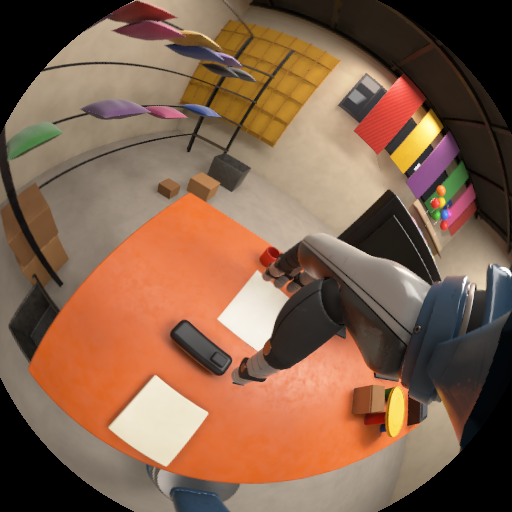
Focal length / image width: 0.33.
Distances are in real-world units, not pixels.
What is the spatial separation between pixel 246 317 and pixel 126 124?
3870mm

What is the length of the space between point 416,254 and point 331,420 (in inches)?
27.93

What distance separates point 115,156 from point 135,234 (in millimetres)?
2685

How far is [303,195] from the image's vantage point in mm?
3816

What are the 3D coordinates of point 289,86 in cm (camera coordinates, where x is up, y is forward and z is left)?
(325.8, 207.7, -64.4)

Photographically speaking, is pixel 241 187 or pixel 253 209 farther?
pixel 241 187

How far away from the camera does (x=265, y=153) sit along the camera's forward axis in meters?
3.40

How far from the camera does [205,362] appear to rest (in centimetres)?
35.5

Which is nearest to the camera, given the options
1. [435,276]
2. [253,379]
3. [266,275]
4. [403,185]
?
[253,379]

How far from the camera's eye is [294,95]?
7.185ft

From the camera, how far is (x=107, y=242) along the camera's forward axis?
1.14 metres

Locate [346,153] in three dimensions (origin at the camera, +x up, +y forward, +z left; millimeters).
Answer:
(2219, 2871, -1959)

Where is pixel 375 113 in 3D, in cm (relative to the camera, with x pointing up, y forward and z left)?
(255.6, 174.4, -214.4)

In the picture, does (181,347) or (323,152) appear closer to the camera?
(181,347)

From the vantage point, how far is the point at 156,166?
6.874ft

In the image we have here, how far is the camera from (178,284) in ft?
1.61

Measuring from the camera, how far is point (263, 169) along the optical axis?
12.021 ft

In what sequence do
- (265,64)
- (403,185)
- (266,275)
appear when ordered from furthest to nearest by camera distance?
(403,185) → (265,64) → (266,275)

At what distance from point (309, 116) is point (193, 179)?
277.8cm

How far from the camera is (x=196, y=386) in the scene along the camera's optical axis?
13.26 inches

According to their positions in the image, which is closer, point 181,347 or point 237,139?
point 181,347

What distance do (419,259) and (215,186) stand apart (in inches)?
88.84

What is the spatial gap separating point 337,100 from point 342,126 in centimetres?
60.8
